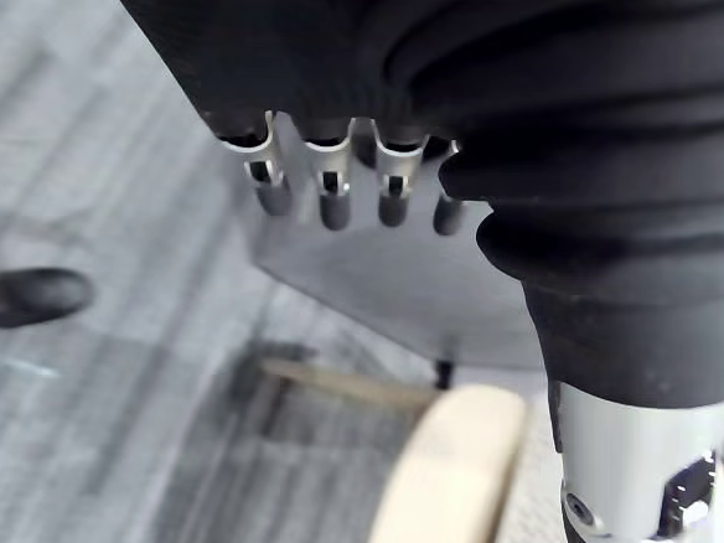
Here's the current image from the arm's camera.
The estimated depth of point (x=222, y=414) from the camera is 61 cm.
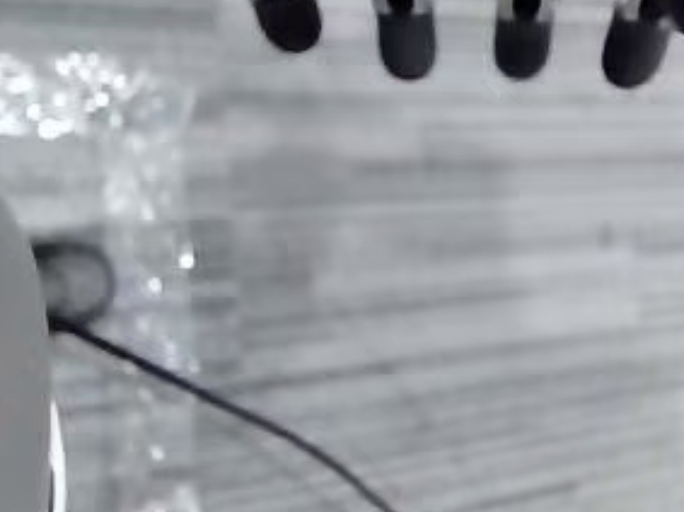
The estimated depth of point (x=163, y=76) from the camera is 56 cm.
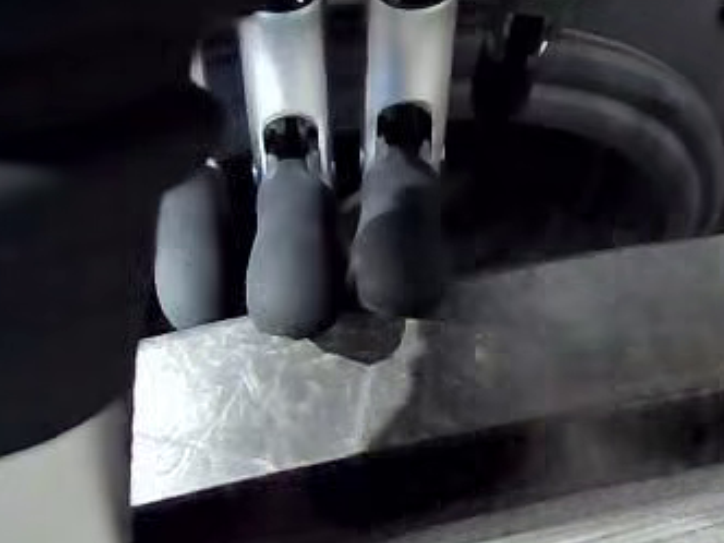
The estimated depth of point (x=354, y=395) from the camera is 12 cm.
